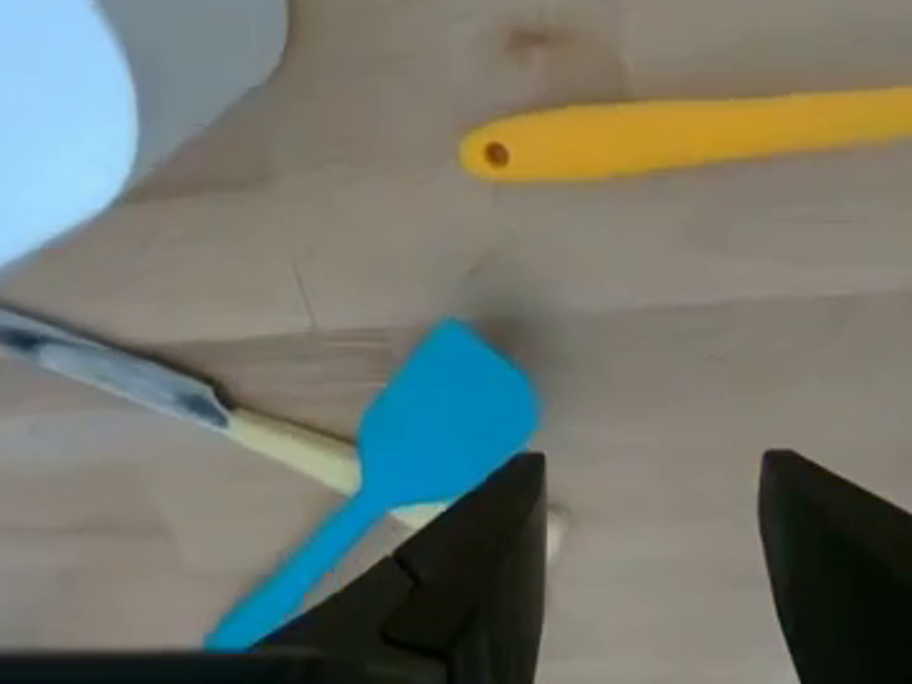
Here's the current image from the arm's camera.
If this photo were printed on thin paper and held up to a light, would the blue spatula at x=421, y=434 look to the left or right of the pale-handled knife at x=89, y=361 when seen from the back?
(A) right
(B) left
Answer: (B)
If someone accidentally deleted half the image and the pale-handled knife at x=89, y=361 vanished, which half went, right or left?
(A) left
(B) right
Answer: (A)
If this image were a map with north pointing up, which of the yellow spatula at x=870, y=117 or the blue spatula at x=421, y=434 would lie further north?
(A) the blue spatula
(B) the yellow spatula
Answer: (B)
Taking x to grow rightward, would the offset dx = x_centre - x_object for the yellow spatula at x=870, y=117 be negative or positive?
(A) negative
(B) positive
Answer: (A)
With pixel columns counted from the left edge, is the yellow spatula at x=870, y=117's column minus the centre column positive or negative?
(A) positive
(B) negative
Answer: (A)
